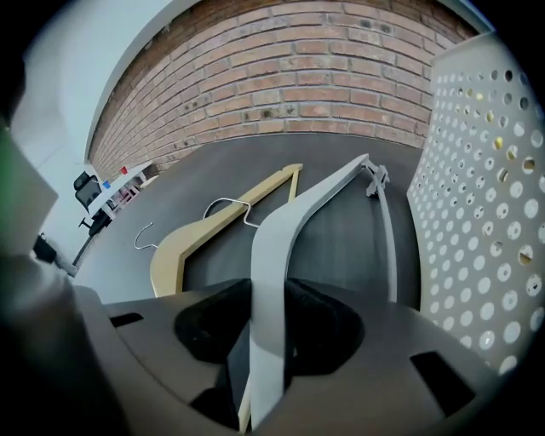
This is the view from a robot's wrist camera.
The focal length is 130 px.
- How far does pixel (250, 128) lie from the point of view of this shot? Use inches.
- 19.6 inches
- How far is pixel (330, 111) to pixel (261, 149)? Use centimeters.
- 31.2 centimeters
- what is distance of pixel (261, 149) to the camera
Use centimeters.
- 37.0 centimeters
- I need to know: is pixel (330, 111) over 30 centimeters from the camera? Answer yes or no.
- yes
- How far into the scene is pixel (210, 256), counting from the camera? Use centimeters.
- 14.1 centimeters
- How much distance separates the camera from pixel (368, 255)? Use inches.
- 4.5 inches
